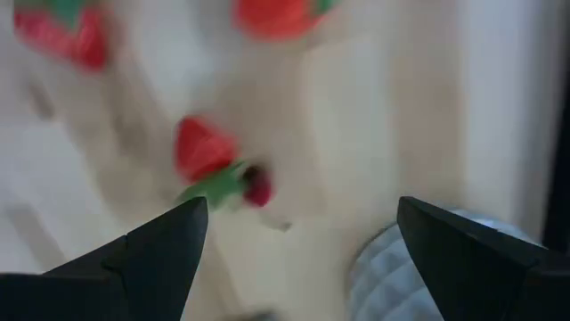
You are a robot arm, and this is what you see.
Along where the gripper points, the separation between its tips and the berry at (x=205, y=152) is 0.04 metres.
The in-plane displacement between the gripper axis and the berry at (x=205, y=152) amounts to 0.05 metres to the left and 0.01 metres up.
